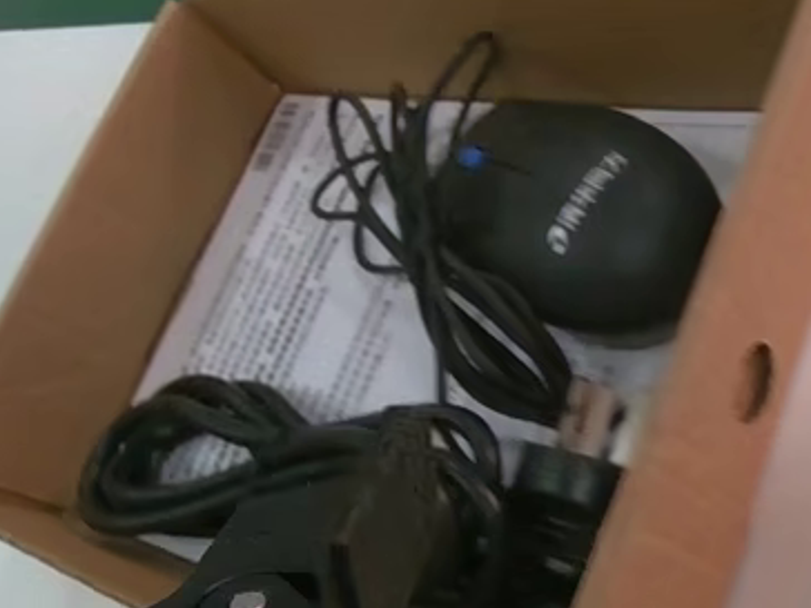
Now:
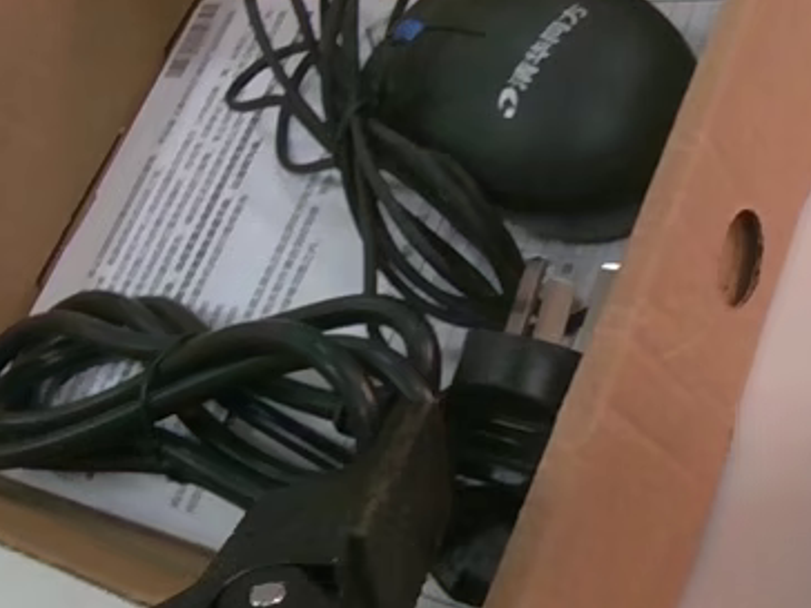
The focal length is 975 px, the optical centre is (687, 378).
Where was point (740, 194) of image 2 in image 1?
[756, 323]
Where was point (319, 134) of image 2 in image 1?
[393, 250]
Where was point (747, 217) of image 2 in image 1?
[760, 346]
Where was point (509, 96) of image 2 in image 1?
[558, 234]
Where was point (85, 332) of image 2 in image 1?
[194, 417]
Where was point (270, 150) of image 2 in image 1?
[348, 247]
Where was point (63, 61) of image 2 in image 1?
[167, 164]
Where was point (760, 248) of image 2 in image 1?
[771, 370]
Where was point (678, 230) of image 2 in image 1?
[699, 374]
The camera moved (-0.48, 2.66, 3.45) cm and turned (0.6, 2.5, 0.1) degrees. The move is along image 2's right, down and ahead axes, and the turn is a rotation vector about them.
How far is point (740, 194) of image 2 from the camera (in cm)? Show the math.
Match in image 1: (756, 323)
Lens distortion: small
Corrected for the turn = (756, 323) rotated by (-0.6, -2.5, -0.1) degrees = (713, 333)
Disparity in y = 333 − 194 = 139 px
Pixels from centre = 333 − 378 = -45 px
Depth = (focal length × move down − pixels from centre × move ahead) ÷ disparity = (975 × 2.66 − (-45) × 3.45) ÷ 139 = (2593.5 − (-155.25)) ÷ 139 = 2748.75 ÷ 139 = 19.8 cm
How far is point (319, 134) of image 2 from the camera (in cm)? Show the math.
Match in image 1: (393, 250)
Lens distortion: small
Corrected for the turn = (393, 250) rotated by (-0.6, -2.5, -0.1) degrees = (346, 259)
Disparity in y = 259 − 134 = 125 px
Pixels from centre = 259 − 378 = -119 px
Depth = (focal length × move down − pixels from centre × move ahead) ÷ disparity = (975 × 2.66 − (-119) × 3.45) ÷ 125 = (2593.5 − (-410.55)) ÷ 125 = 3004.05 ÷ 125 = 24.0 cm
